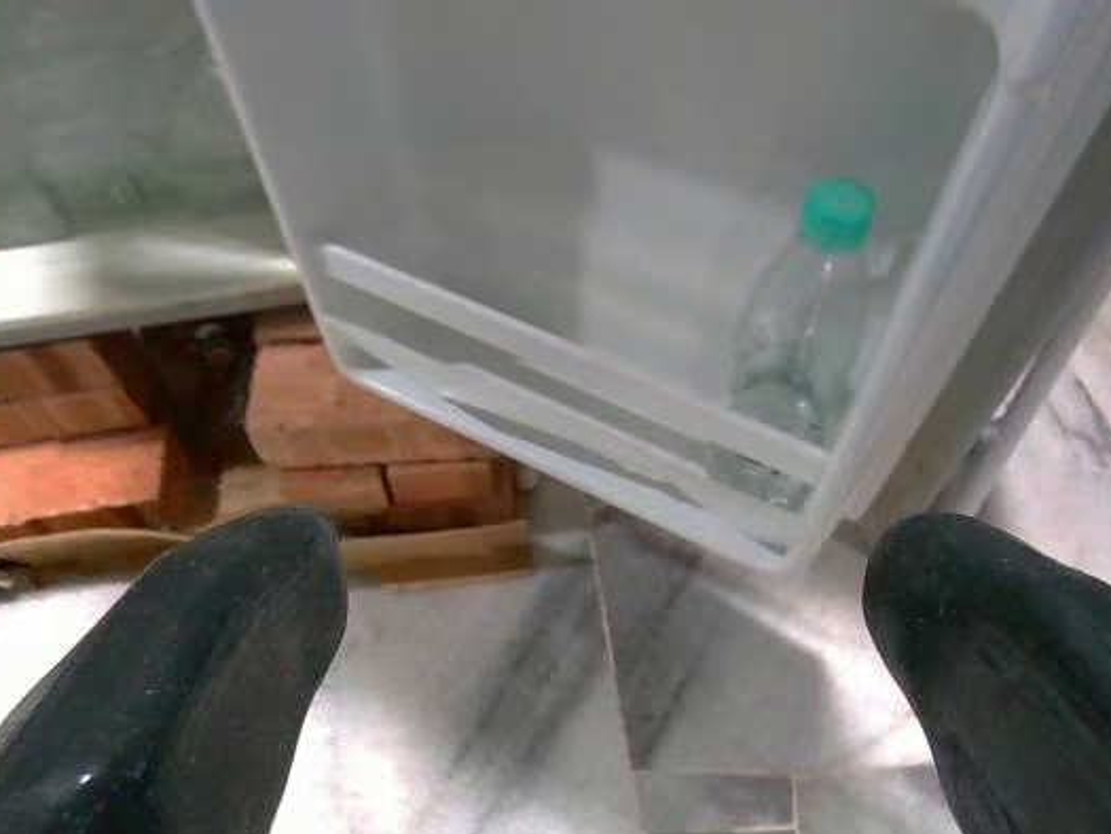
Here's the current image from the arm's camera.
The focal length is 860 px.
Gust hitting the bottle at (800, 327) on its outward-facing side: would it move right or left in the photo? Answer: left
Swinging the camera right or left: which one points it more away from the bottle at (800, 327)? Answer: left
